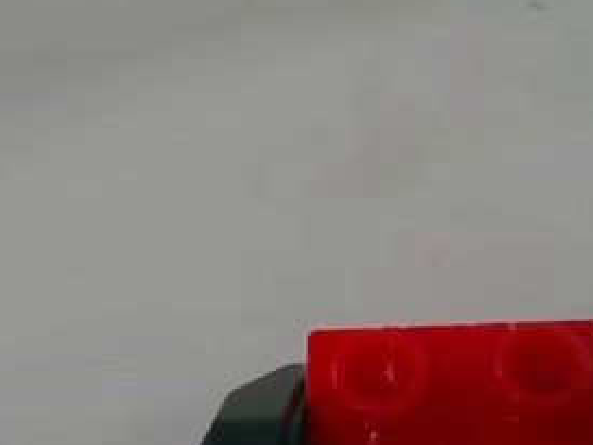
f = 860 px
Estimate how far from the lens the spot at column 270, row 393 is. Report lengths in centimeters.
8.3
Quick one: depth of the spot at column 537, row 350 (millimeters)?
81
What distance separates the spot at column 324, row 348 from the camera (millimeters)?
84
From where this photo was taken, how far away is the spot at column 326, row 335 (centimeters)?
8.5
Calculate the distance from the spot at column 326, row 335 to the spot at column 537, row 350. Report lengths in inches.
0.8
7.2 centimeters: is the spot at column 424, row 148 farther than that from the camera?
Yes.
